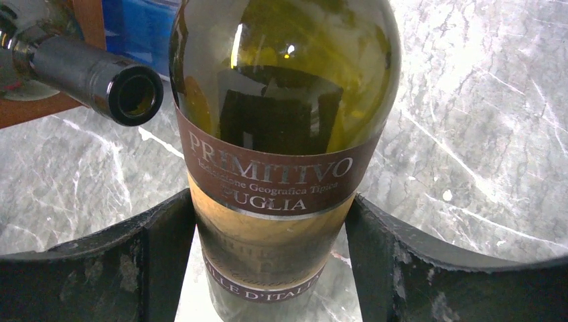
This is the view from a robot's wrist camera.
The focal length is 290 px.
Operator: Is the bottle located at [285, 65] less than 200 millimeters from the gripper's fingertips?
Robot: Yep
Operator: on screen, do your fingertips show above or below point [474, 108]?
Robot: Below
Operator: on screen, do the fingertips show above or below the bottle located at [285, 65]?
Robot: Below
